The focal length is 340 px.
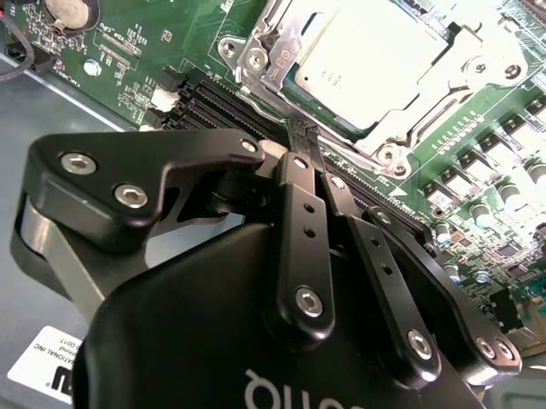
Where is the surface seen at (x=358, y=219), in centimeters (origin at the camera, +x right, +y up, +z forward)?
(2.9, -0.5, 11.0)

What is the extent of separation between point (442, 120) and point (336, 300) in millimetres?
96

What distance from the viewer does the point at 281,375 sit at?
61mm

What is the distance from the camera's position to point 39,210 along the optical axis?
7.0cm

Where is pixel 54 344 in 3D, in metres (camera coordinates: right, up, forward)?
(-0.067, -0.044, 0.103)

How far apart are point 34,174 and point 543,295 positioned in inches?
9.25

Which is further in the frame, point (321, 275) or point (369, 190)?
point (369, 190)

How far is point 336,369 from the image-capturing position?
67 mm

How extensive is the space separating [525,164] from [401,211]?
5.7cm

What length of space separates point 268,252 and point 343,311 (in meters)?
0.023

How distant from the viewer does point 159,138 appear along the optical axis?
95mm

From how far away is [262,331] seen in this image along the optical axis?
0.218 ft

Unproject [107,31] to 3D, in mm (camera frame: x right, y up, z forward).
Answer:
(-73, 77, 150)

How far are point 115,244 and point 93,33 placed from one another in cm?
12.7

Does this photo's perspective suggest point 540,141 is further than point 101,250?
Yes

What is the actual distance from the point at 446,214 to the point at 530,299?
3.06 inches

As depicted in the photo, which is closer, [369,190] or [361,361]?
[361,361]

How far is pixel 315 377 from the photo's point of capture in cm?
6.3

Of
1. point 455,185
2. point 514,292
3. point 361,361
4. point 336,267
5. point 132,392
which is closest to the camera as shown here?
point 132,392

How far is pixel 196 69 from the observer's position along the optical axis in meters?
0.150

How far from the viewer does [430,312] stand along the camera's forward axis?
10.4cm

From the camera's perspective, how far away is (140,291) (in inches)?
2.40

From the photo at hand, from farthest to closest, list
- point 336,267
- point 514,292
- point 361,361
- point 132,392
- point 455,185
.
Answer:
point 514,292 > point 455,185 > point 336,267 > point 361,361 > point 132,392
